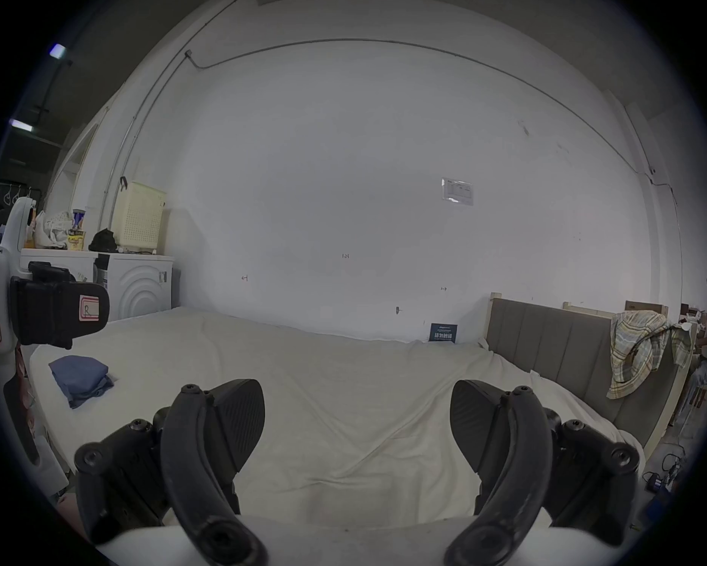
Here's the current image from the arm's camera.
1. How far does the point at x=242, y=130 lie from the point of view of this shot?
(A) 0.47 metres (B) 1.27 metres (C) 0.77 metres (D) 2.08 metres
B
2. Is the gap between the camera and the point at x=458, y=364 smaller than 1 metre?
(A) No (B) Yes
B
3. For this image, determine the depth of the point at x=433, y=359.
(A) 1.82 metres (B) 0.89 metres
B
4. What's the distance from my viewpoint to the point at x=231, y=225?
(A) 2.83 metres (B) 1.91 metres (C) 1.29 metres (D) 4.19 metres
C
